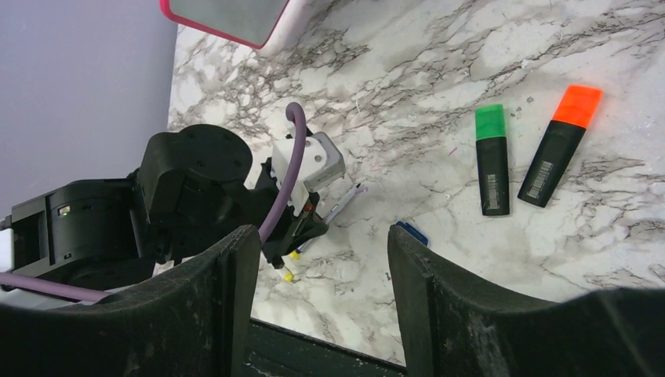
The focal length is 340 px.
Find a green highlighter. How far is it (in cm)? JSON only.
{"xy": [492, 161], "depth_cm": 31.7}
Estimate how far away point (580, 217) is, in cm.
28.3
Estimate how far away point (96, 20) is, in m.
0.72
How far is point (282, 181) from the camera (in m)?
0.33
